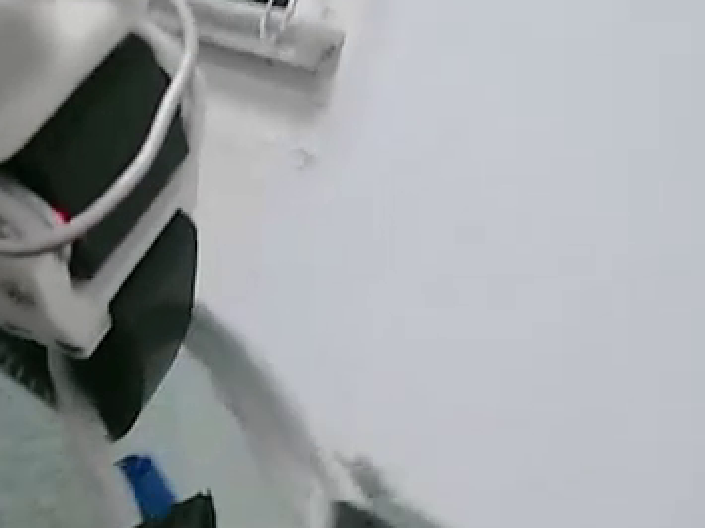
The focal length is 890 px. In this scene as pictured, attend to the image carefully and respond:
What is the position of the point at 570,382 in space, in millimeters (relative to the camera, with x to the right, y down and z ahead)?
(125, 68, 520)

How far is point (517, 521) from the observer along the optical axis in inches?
21.27

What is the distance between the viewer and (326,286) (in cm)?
64.0

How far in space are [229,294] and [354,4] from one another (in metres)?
0.24

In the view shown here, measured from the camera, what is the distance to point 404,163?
1.961ft

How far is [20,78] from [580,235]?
431 millimetres

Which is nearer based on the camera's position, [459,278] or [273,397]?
[273,397]

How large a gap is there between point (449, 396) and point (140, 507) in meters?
0.41

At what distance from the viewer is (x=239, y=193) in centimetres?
69.8

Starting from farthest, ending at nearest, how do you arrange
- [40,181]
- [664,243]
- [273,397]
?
[664,243] > [273,397] > [40,181]

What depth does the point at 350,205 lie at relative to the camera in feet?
2.05

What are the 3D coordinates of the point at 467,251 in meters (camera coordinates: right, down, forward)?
(0.071, -0.008, 0.565)

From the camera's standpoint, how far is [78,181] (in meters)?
0.13

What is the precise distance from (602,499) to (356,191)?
25.7cm

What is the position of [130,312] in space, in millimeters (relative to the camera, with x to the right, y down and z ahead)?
(-39, 8, 153)

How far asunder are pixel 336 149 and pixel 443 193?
0.10m

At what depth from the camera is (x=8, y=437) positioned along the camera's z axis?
520 mm

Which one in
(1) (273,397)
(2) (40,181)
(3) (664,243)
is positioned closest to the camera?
(2) (40,181)

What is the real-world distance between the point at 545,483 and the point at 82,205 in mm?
450

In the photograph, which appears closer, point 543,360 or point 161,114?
point 161,114

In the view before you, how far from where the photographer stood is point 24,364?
176 millimetres

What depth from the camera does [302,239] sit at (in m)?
0.66
